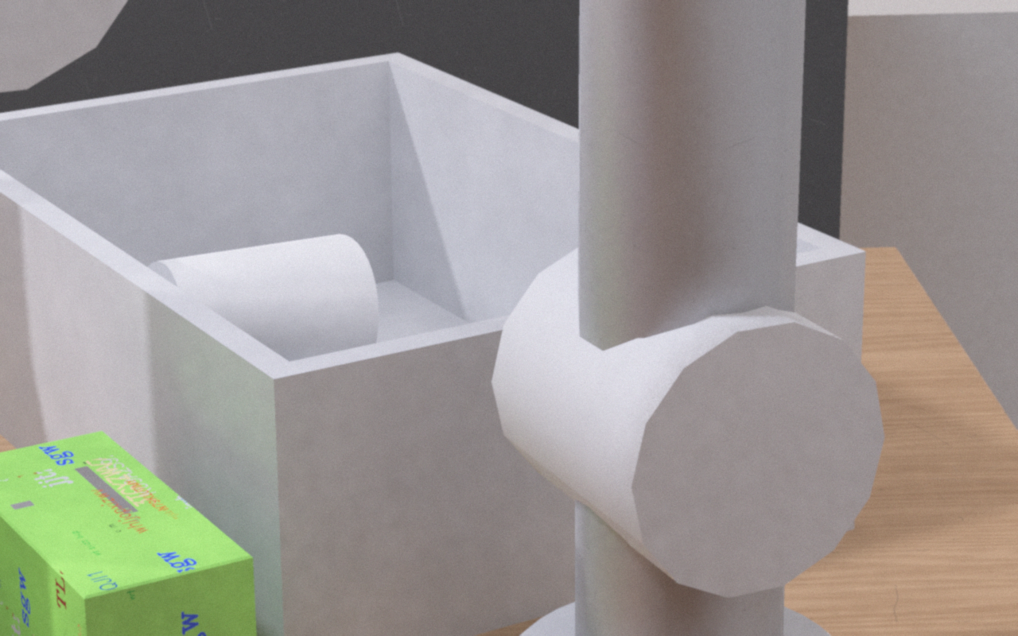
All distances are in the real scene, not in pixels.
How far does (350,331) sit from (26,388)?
0.490ft

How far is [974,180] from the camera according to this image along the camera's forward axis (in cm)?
455.7

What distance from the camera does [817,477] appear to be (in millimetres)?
835

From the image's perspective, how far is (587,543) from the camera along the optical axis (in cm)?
86.5

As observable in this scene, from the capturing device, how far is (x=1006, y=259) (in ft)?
13.64

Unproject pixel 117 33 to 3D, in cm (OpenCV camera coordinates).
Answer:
(-23.3, -16.9, 156.6)

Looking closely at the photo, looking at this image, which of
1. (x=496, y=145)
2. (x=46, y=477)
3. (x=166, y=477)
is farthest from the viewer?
(x=496, y=145)

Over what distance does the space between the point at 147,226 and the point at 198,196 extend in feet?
0.10

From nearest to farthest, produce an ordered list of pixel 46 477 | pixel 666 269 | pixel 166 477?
1. pixel 666 269
2. pixel 46 477
3. pixel 166 477

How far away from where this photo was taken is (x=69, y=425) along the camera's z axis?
1100mm

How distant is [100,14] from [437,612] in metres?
0.37

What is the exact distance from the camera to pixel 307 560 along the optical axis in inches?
37.06

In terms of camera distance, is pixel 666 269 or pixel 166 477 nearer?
pixel 666 269

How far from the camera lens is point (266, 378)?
3.009ft

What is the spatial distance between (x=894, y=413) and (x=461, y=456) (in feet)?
1.00

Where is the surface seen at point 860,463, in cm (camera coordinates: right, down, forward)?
(11.2, 4.6, 84.1)

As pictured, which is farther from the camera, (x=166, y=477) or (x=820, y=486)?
(x=166, y=477)

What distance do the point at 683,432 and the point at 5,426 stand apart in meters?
0.46

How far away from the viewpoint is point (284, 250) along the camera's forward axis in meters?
1.10

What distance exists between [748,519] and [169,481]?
0.28m

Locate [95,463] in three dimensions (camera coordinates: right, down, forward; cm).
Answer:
(-15.0, 5.3, 95.5)

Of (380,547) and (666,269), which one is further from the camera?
(380,547)

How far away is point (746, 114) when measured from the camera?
2.620 ft
